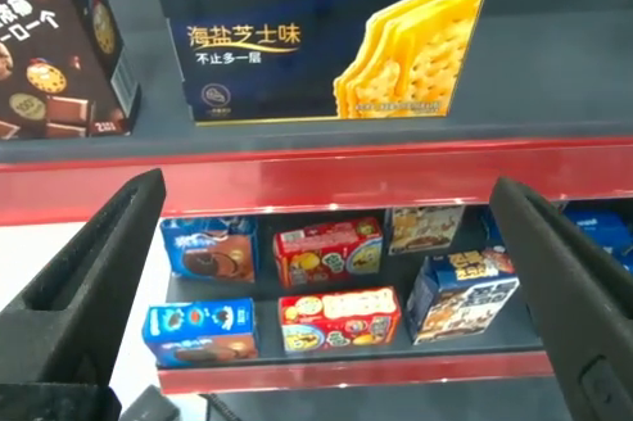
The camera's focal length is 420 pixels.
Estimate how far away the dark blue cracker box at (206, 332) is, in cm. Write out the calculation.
Actual size ≈ 13.6 cm
Edges: (143, 336), (254, 330)
Apparent size = √((254 - 143)² + (336 - 330)²) = 111 px
Depth = focal length · actual size / apparent size = 420 · 13.6 / 111 = 51.5 cm
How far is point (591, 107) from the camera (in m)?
0.270
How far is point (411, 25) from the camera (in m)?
0.214
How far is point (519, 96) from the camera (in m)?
0.277
